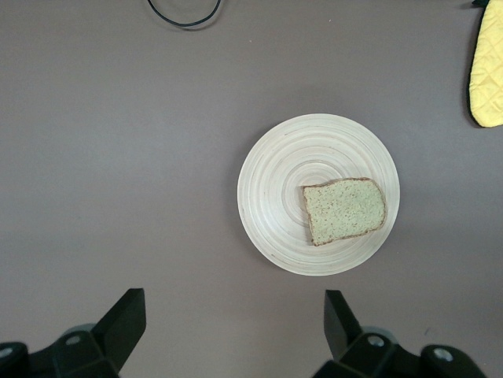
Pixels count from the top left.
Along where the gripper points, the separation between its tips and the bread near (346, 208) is 40.7cm.
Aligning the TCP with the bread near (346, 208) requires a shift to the right.
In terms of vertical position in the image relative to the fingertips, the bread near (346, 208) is further up.
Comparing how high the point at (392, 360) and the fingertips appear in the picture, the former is lower.
